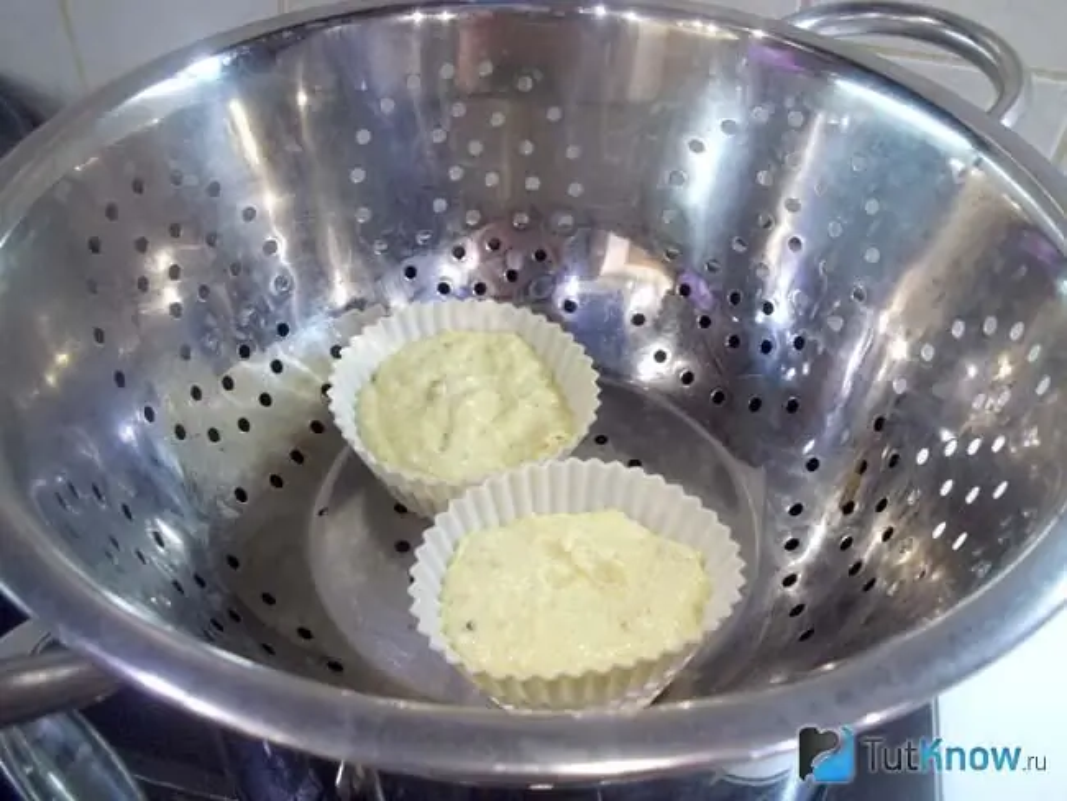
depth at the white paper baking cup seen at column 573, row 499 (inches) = 16.9
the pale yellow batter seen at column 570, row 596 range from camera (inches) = 15.7
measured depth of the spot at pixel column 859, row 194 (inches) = 16.8
